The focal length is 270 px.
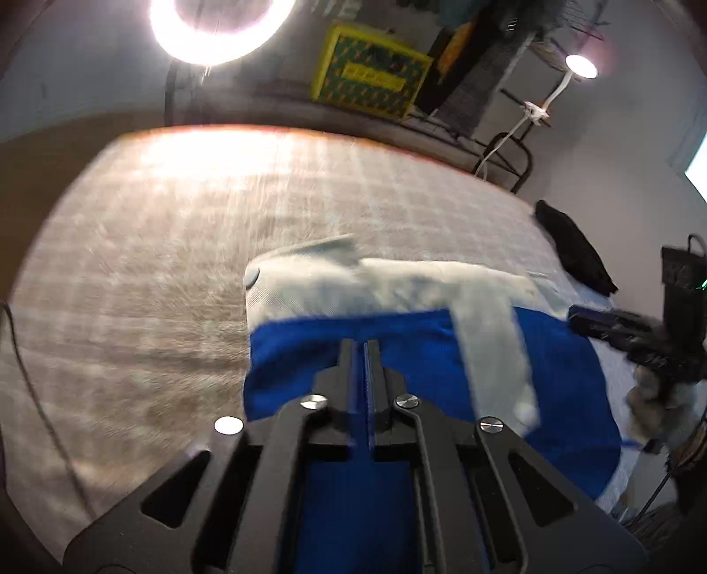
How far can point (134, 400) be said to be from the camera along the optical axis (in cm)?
12.0

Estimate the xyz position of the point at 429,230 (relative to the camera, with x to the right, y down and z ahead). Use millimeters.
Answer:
(92, -62, 321)

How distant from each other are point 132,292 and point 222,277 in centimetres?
7.9

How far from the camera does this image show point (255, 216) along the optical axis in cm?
24.5

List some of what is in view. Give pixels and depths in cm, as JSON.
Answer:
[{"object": "checked bed cover", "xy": [133, 274], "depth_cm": 16.8}]

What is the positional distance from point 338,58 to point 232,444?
0.90 metres

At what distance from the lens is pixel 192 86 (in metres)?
0.62

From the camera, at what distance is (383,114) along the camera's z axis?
2.682ft

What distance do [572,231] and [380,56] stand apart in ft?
2.39

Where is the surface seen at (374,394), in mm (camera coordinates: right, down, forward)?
(7, 37, 83)

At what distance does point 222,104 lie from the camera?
0.72 metres

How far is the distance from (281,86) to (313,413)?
1.00 m

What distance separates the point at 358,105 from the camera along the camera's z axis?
0.77 metres

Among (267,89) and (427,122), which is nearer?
(267,89)

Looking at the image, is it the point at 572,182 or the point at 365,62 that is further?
the point at 572,182

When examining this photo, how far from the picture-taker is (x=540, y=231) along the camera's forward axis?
47.5 cm

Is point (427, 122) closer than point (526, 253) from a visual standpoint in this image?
No

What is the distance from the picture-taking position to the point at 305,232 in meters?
0.25
